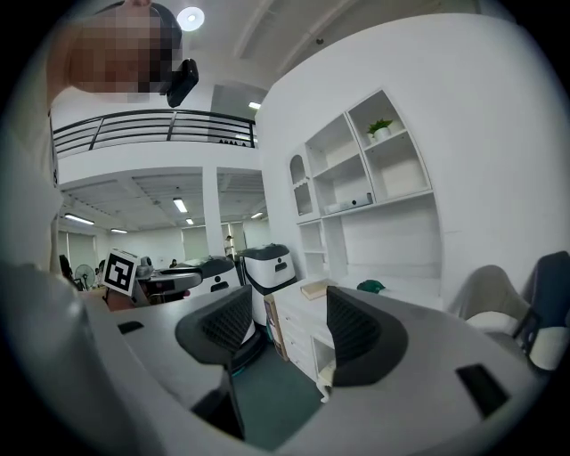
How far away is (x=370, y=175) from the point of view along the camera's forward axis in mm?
659

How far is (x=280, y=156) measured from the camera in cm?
181.5

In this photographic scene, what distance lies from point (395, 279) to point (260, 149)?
107.49 inches

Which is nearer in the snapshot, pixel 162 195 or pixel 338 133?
pixel 338 133

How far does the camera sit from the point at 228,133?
2.41 m

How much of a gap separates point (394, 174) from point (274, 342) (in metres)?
1.70

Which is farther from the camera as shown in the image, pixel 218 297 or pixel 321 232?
pixel 321 232

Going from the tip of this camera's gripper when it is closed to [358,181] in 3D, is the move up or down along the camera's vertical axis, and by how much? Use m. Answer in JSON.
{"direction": "up", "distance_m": 0.376}

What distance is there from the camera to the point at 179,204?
2.90 metres

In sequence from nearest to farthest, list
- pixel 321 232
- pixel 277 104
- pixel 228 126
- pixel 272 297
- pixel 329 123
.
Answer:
pixel 329 123 < pixel 272 297 < pixel 321 232 < pixel 277 104 < pixel 228 126

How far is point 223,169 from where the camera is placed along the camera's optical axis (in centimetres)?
207.3

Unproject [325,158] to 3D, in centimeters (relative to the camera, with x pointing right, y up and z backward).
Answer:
(37.0, 60.5, -116.7)

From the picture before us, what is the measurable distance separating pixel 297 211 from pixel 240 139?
2249mm

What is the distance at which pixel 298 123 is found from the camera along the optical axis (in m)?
1.43

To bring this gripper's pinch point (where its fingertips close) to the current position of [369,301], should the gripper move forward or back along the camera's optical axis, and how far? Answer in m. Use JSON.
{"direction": "back", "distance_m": 0.045}

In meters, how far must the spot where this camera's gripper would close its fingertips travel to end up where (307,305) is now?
0.76

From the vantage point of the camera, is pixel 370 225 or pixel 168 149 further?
pixel 168 149

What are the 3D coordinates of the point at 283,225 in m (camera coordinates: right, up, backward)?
(-0.033, -0.043, -1.885)

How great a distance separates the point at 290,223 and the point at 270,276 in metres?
0.72

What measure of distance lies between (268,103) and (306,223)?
8.030ft

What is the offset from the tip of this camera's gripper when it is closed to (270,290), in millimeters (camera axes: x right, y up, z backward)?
(-151, -633, -1159)

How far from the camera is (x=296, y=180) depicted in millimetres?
1186

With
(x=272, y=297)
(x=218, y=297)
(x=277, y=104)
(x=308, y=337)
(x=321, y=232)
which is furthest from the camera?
(x=277, y=104)

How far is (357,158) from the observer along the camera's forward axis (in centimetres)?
74.6

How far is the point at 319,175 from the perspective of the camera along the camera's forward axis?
39.19 inches

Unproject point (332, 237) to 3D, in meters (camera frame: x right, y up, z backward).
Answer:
(0.368, -0.116, -1.027)

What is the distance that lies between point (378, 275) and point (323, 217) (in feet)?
2.01
